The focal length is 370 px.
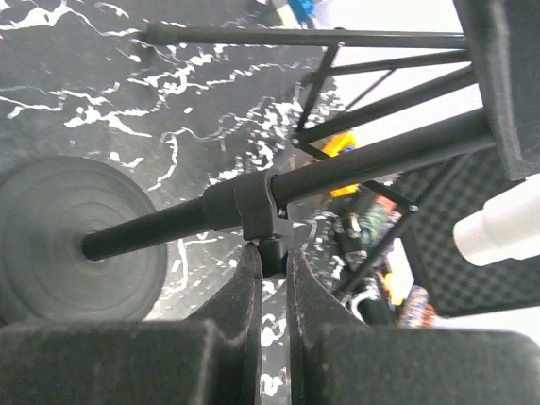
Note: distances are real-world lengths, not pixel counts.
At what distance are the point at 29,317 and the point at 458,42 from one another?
360 mm

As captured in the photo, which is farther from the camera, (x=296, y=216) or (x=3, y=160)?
(x=296, y=216)

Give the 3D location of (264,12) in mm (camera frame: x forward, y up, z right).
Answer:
(507, 259, -7)

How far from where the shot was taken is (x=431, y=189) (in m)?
0.376

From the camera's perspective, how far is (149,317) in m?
0.255

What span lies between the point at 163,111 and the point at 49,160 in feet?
0.359

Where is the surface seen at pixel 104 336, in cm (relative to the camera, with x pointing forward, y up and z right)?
(3.3, -1.2, -1.5)

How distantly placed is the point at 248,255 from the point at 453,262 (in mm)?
655

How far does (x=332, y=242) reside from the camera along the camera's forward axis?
508 millimetres

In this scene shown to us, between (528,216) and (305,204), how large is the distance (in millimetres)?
320

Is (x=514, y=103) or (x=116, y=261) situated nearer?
(x=514, y=103)

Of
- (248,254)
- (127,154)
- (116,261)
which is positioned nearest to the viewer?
(248,254)

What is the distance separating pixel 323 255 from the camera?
0.477 m

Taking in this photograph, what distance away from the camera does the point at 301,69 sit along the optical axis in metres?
0.559

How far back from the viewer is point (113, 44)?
28.5cm

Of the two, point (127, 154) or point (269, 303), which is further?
point (127, 154)

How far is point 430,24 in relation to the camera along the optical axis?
58.1cm

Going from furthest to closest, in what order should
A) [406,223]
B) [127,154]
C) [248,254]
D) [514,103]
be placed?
[406,223], [127,154], [248,254], [514,103]

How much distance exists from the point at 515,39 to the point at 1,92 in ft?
0.815

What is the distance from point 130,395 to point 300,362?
2.3 centimetres

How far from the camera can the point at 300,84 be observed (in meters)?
0.547

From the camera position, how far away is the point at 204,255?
1.012 ft

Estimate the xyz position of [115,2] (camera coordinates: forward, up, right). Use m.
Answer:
(0.296, 0.159, -0.122)
